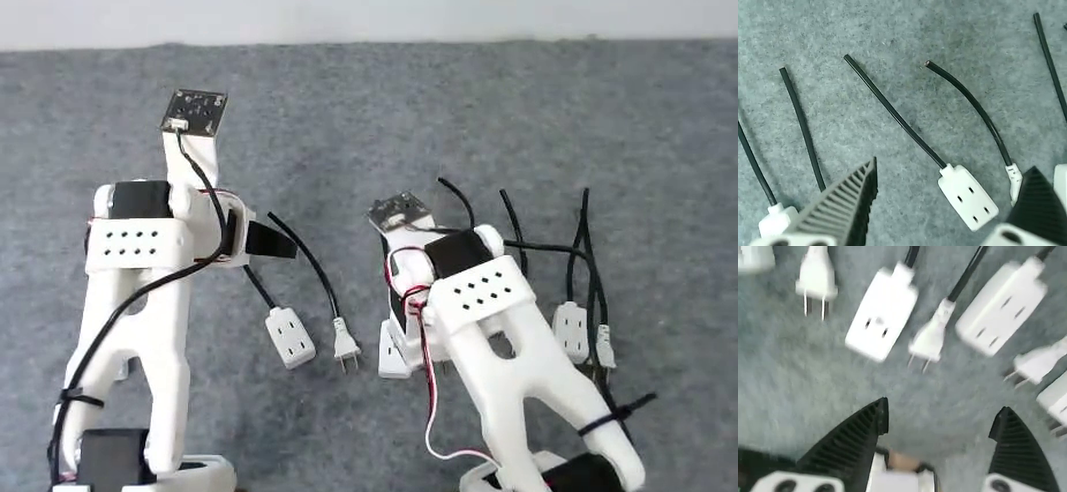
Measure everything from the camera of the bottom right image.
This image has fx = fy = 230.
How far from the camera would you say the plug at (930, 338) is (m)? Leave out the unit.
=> 0.157
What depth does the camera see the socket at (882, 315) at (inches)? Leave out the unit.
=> 5.9
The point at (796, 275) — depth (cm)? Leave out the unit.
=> 15.3
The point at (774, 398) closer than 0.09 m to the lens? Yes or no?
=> No.
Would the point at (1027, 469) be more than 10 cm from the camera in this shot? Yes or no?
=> No.
